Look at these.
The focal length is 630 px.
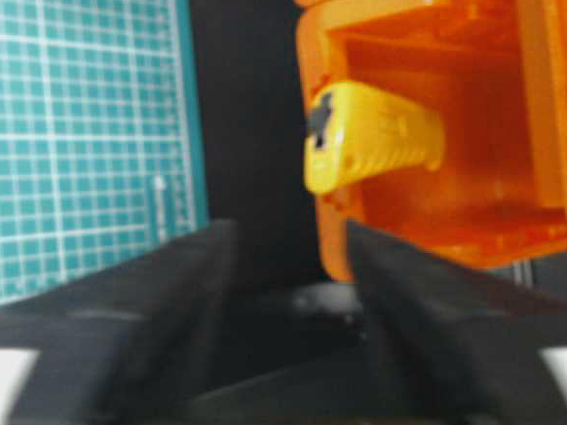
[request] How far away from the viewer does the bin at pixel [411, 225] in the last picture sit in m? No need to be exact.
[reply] about 0.30 m
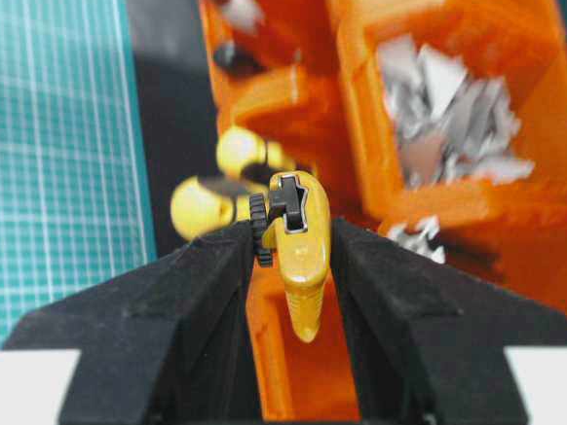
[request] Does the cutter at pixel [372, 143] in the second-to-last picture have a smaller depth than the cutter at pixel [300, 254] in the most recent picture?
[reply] no
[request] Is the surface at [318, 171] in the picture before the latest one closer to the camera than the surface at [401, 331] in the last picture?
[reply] no
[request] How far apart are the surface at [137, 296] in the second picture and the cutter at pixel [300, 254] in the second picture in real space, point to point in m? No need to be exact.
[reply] about 0.05 m
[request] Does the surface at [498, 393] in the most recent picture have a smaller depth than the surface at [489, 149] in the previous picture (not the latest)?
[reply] yes
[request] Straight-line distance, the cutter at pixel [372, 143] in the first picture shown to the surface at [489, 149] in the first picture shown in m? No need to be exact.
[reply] about 0.15 m
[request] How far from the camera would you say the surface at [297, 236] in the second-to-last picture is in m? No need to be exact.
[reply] about 0.15 m
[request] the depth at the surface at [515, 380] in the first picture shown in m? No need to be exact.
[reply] about 0.06 m
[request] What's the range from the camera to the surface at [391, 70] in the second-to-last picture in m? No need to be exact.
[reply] about 0.30 m
